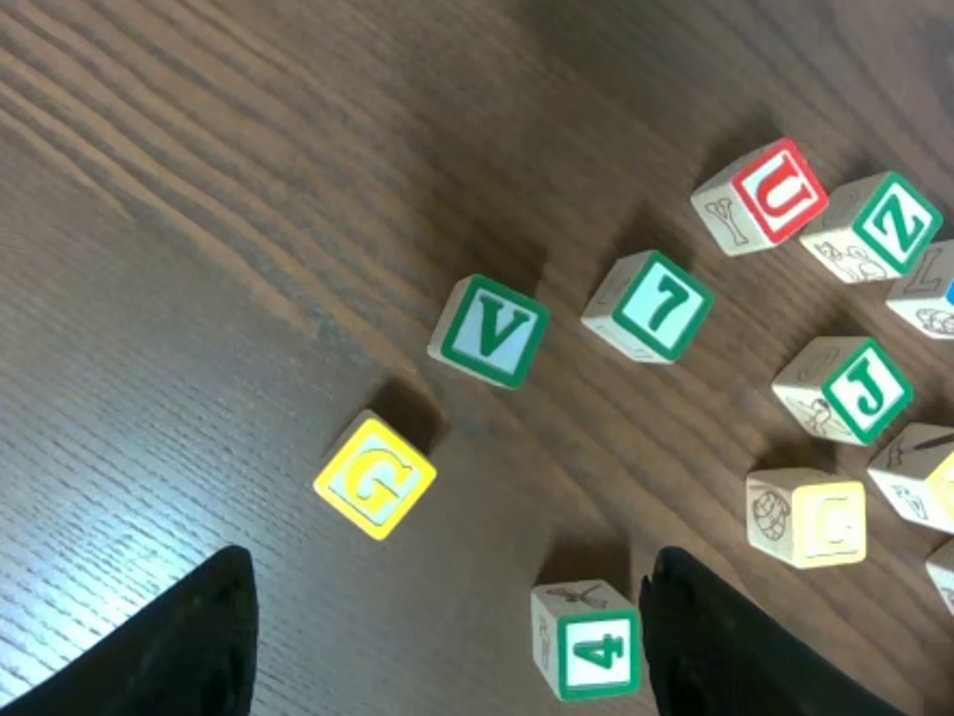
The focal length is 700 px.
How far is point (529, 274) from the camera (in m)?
0.268
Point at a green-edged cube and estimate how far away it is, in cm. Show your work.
Location: (648, 307)
Edge pixels: (608, 277), (691, 339)
Size in the image = √((691 − 608)² + (339 − 277)²) = 104 px
Actual size ≈ 3.7 cm
Distance from the camera = focal length × actual size / size in the image = 700 × 3.7 / 104 = 24.9 cm
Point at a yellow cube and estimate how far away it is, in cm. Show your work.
Location: (376, 479)
Edge pixels: (337, 447), (410, 507)
Size in the image = √((410 − 337)² + (507 − 447)²) = 94 px
Actual size ≈ 3.1 cm
Distance from the camera = focal length × actual size / size in the image = 700 × 3.1 / 94 = 23.1 cm
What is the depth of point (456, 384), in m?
0.263
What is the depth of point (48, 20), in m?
0.240
